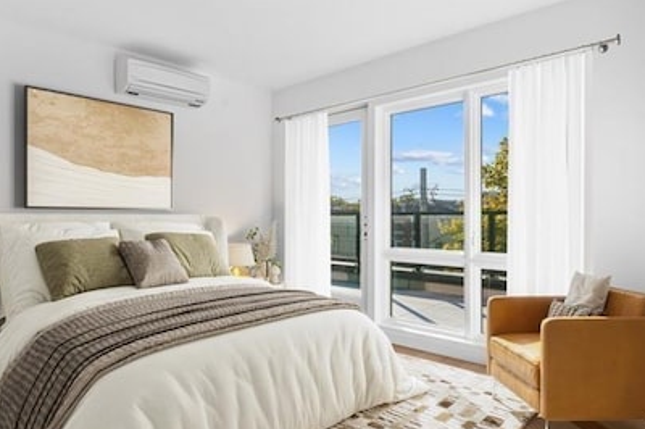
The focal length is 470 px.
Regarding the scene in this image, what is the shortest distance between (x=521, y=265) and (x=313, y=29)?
223 cm

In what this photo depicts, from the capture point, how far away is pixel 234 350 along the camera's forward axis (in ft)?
6.64

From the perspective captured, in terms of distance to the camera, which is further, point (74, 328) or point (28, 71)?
point (28, 71)

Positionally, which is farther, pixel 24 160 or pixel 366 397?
pixel 24 160

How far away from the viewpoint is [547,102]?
3.21m

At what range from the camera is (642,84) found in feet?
9.45

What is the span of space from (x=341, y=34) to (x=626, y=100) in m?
1.93

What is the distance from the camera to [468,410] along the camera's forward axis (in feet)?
9.06

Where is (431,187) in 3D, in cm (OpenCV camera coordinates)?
(91, -23, 409)

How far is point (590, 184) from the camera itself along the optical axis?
308 centimetres

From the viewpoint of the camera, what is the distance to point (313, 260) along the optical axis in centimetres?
464

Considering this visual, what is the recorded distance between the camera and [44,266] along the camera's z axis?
2692 mm

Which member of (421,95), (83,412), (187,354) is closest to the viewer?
(83,412)

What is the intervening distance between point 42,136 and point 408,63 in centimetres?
289

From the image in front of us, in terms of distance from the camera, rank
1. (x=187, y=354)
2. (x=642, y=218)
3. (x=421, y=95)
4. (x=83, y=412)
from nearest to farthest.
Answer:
(x=83, y=412)
(x=187, y=354)
(x=642, y=218)
(x=421, y=95)

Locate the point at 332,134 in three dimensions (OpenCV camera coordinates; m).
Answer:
(0.09, -0.81, 4.78)

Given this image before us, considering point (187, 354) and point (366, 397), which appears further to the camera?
point (366, 397)

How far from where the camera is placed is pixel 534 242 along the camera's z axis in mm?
3249

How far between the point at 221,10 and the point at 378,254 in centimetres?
240

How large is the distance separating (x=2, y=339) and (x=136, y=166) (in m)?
1.86

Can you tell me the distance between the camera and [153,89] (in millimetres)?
3846

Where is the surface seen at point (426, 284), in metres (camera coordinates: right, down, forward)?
(0.88, 0.60, 4.13)

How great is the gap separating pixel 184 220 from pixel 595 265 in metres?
3.09
